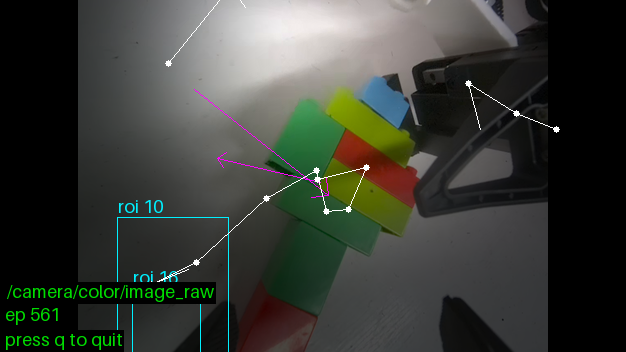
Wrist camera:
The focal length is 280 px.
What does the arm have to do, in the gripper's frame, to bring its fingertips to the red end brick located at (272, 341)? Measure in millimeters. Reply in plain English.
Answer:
Travel 37 millimetres to the left, 59 millimetres down and 27 millimetres forward.
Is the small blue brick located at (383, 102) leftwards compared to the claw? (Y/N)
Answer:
N
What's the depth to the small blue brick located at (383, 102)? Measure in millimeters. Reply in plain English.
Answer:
Maybe 185 millimetres.
